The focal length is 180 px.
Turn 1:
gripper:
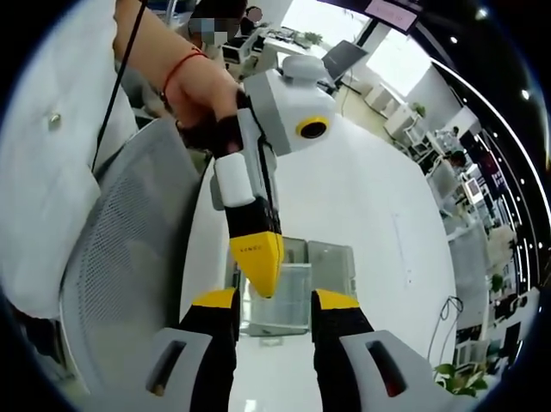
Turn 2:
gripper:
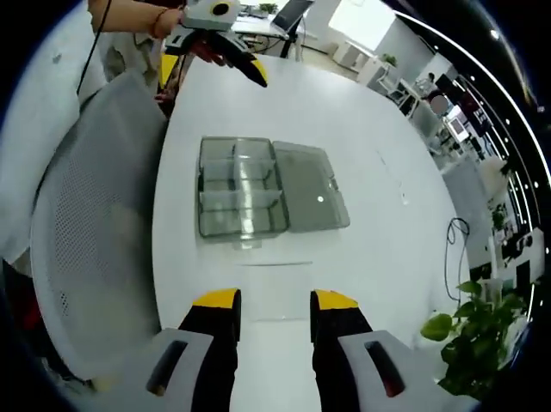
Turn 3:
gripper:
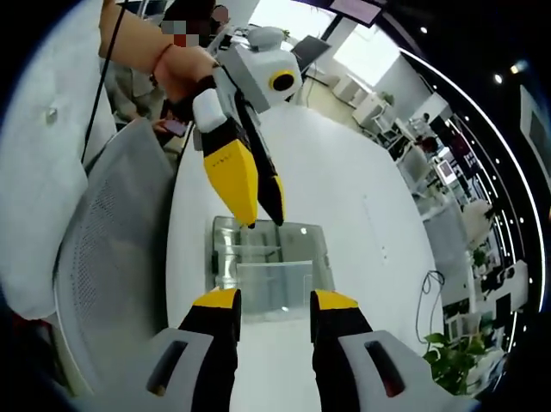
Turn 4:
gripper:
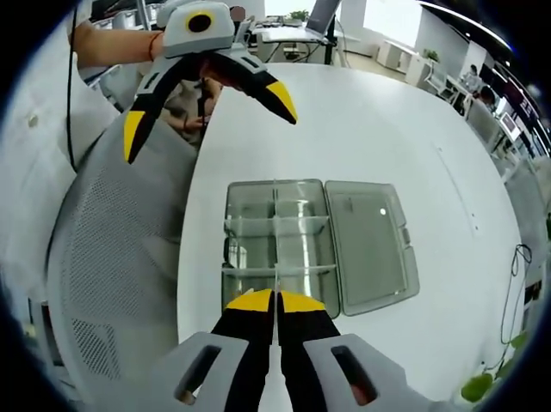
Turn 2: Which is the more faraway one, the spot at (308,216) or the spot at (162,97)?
spot at (162,97)
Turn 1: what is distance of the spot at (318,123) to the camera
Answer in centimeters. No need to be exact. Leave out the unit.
13
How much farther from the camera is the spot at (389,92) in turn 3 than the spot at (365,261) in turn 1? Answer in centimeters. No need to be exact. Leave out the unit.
322
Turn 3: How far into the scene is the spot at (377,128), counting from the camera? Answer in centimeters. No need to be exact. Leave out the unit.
306
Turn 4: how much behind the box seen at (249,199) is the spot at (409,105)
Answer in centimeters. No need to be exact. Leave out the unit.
18
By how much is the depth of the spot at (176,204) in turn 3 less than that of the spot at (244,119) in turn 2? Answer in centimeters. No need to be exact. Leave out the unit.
5
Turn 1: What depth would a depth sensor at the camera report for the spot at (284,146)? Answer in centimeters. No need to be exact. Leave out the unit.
16
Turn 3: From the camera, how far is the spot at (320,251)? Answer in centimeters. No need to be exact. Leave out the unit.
37
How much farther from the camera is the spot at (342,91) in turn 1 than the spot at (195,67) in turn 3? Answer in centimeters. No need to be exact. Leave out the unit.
331
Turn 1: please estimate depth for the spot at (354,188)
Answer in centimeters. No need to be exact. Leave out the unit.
50
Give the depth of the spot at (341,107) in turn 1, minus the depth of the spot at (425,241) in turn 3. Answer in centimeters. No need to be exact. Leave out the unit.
200
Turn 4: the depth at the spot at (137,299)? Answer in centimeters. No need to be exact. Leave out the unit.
16
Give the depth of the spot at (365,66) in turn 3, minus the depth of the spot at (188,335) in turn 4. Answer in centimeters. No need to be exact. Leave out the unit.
313
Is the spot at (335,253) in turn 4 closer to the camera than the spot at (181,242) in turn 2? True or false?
true
